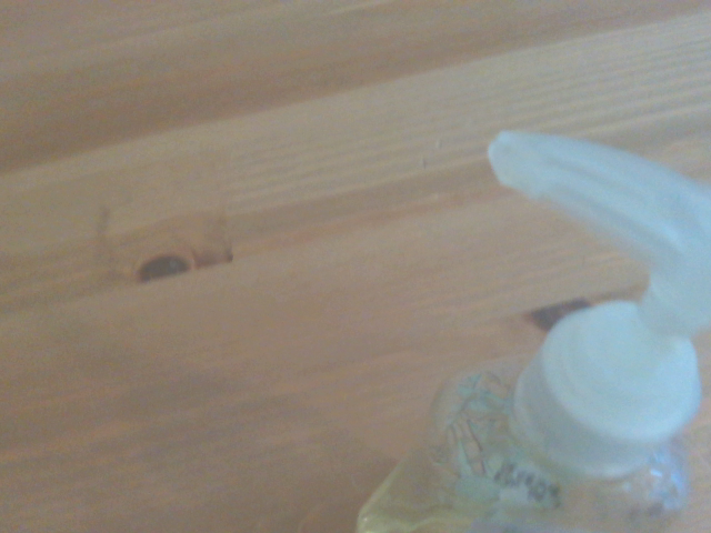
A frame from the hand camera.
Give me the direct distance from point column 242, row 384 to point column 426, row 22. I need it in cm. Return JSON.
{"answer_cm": 17.5}
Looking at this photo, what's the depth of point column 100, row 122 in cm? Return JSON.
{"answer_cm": 28.4}
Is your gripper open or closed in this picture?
Can't tell; no gripper is visible
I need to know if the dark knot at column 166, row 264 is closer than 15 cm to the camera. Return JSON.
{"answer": false}
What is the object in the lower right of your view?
It is a clear bottle with a white pump top, like a soap dispenser.
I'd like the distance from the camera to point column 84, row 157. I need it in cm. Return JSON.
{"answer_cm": 28.0}
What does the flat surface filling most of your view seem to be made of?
Wood
